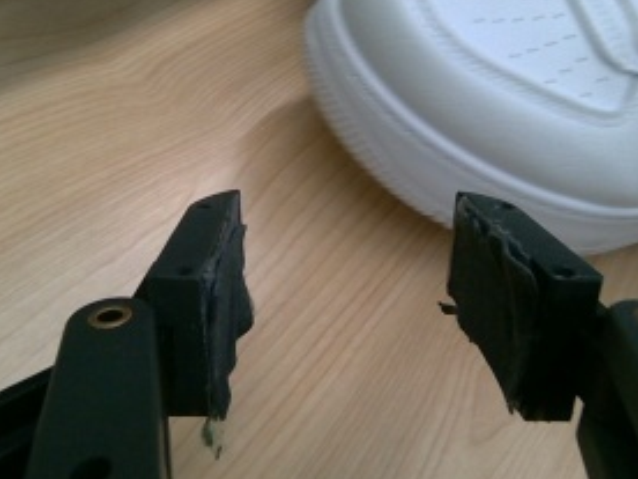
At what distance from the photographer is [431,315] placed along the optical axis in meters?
0.192

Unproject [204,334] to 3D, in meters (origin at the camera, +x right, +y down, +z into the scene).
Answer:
(-0.017, 0.014, 0.074)

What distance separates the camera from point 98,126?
0.172 meters

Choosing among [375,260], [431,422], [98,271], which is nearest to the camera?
[98,271]

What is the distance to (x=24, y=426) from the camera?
65mm

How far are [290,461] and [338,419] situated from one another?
2.0 centimetres

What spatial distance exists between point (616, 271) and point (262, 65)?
0.192 m

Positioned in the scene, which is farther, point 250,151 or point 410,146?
point 250,151

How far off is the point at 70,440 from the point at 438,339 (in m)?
0.155

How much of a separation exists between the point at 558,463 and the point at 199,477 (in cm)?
12.8

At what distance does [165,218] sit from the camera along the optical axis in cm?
16.7

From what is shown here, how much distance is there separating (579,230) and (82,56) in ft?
0.631

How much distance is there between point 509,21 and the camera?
16.1 centimetres

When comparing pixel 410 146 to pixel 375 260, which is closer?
pixel 410 146

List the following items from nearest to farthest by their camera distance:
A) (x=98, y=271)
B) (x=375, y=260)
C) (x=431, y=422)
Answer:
(x=98, y=271) → (x=431, y=422) → (x=375, y=260)

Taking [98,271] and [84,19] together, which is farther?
[84,19]

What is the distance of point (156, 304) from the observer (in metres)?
0.073

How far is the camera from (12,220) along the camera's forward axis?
5.80 inches

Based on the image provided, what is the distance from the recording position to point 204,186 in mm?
178

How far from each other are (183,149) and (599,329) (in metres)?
0.148

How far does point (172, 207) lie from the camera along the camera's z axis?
0.170 meters

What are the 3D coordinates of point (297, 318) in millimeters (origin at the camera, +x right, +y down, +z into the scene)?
(-8, 26, 170)

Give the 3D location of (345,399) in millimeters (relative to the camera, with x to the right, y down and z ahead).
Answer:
(8, 51, 164)
